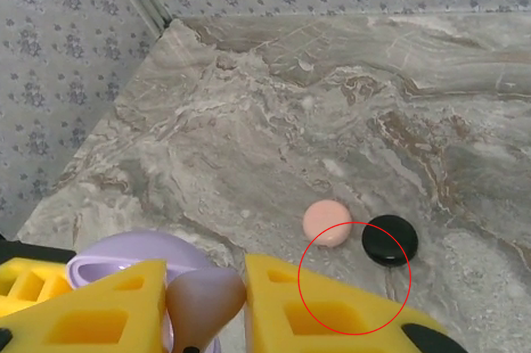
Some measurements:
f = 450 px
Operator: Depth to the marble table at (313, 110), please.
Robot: Roughly 22.6 in.
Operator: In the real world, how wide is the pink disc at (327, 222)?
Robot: Approximately 1.9 in.
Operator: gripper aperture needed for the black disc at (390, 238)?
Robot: Looks like 1.9 in.
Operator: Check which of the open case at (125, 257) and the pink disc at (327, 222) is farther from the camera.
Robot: The more distant is the pink disc.
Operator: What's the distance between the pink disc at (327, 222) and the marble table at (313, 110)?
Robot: I'd say 6.7 in.
